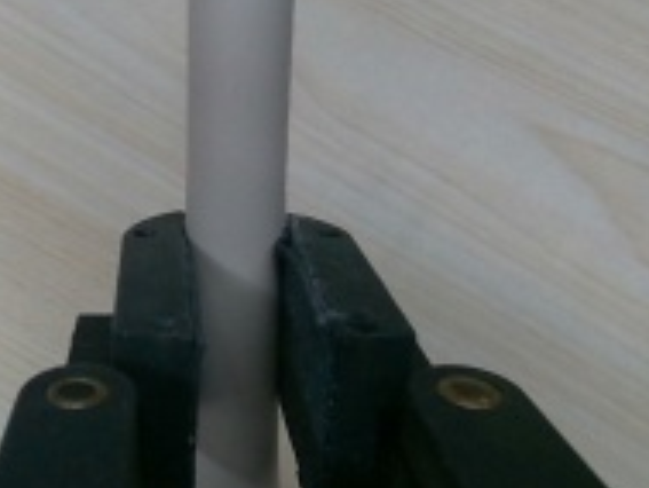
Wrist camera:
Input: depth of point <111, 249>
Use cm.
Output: 16.2 cm.
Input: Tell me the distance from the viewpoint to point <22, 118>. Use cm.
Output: Looks like 16.4 cm.
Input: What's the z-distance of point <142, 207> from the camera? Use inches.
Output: It's about 6.5 in away.
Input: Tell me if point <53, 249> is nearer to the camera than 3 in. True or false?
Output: false
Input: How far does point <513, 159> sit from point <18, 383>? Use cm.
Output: Around 12.2 cm, point to point.
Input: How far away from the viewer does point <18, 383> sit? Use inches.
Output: Depth: 6.0 in.
